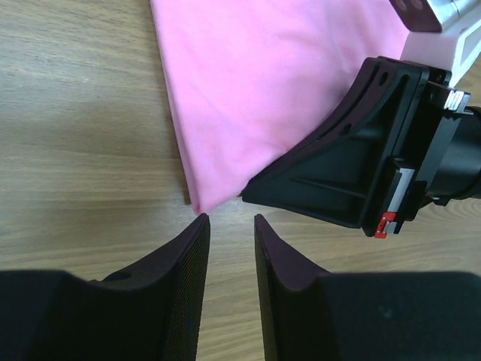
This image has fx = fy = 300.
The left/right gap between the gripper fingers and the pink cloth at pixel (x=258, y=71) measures 1.6cm right.
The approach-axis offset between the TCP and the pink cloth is 9.9cm.
